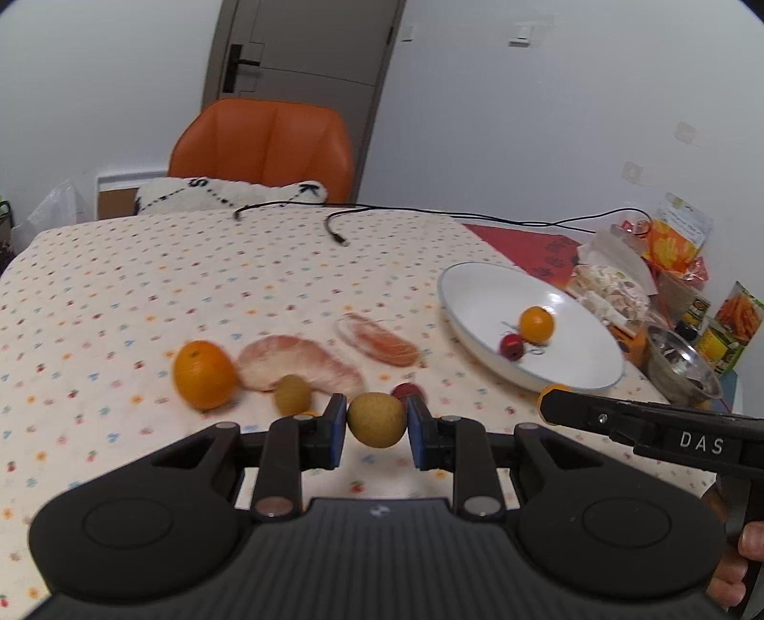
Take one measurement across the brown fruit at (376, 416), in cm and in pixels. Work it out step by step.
True span ≈ 2.3 cm
Endpoints: (376, 392), (376, 448)
Span in the image = 448 - 392 = 56 px
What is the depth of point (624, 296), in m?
0.433
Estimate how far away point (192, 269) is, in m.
0.320
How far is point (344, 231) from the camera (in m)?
0.485
